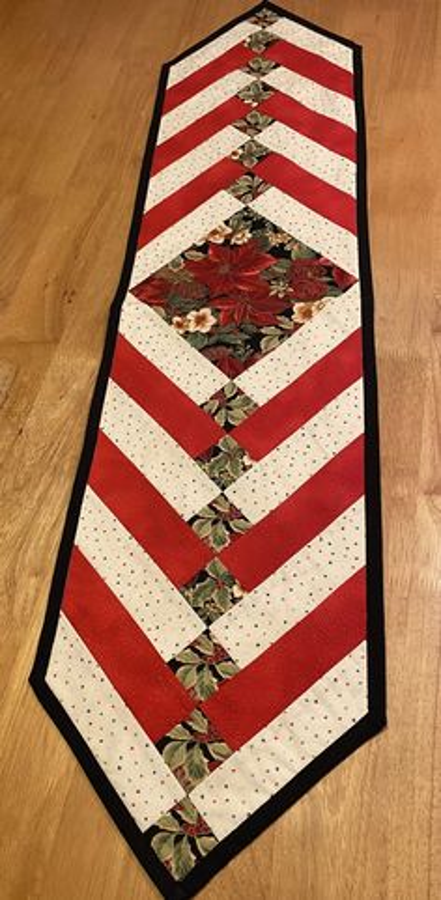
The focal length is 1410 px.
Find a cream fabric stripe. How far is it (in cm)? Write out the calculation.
Position in the image: (111, 729)
Edges: (56, 630), (161, 815)
Apparent size = sqrt((161 - 56)^2 + (815 - 630)^2) = 213 px
Real size: about 19.9 cm
Depth = focal length * real size / apparent size = 1410 * 19.9 / 213 = 131.7 cm
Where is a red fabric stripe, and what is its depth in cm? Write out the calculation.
Position in the image: (124, 650)
Edges: (71, 555), (172, 725)
Apparent size = sqrt((172 - 71)^2 + (725 - 555)^2) = 198 px
Real size: about 19.1 cm
Depth = focal length * real size / apparent size = 1410 * 19.1 / 198 = 136.0 cm
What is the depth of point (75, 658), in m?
1.370
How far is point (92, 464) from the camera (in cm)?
149.2
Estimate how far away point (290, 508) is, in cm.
141.6
